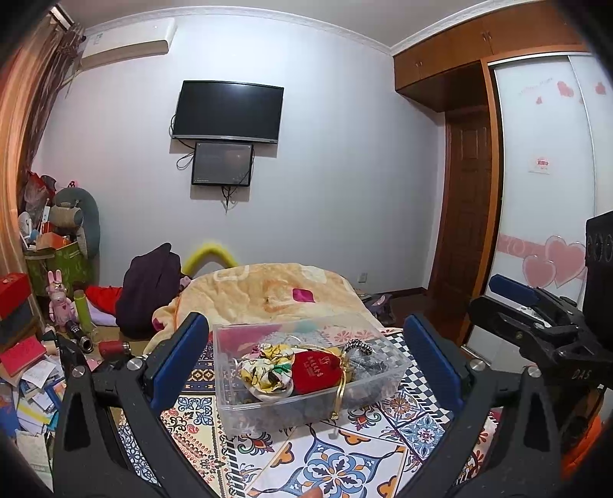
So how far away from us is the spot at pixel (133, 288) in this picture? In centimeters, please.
It's 70.7 cm away.
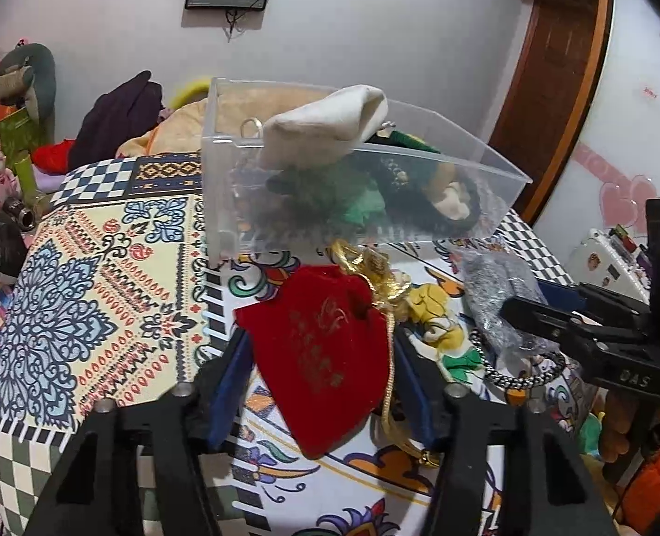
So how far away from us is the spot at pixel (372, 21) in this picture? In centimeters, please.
It's 114.8 cm away.
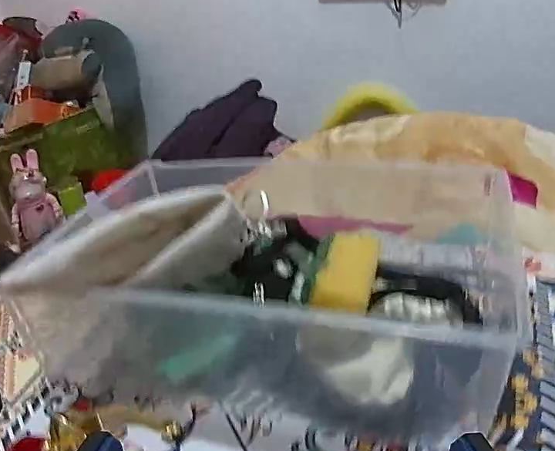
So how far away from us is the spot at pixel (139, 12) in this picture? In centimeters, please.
It's 169.4 cm away.
